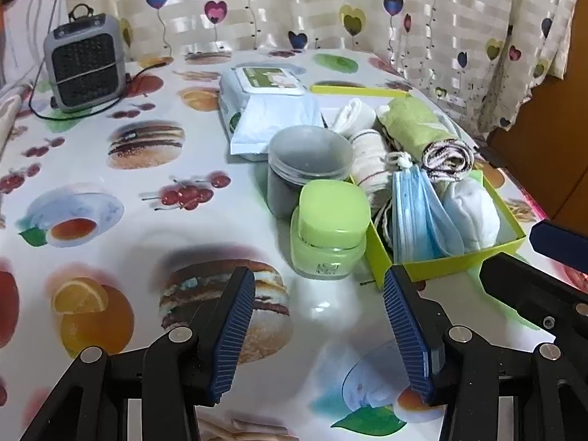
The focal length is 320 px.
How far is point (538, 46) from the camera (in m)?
0.691
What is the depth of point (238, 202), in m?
0.278
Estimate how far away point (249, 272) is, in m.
0.116
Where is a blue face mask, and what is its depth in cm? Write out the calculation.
Location: (425, 233)
Edges: (416, 165), (429, 259)
Apparent size = √((429 - 416)² + (259 - 165)²) = 95 px
True size ≈ 7.4 cm
Distance = focal length · true size / apparent size = 320 · 7.4 / 95 = 24.9 cm
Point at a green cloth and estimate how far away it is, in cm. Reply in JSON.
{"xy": [410, 121], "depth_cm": 26.6}
